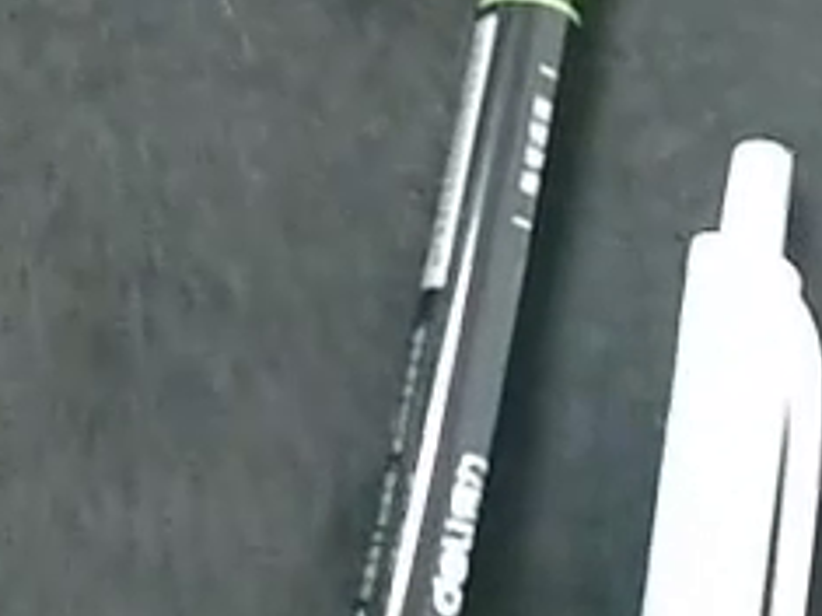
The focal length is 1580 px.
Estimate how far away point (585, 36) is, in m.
0.164
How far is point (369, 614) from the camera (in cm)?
15.2
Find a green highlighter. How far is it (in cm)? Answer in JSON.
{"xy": [470, 264], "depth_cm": 15.5}
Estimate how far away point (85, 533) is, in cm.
16.1
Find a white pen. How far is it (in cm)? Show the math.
Location: (732, 512)
Endpoints: (658, 473), (821, 494)
Apparent size = √((821 − 658)² + (494 − 473)²) = 164 px
Physical size ≈ 1.6 cm
Distance = focal length × physical size / apparent size = 1580 × 1.6 / 164 = 15.4 cm
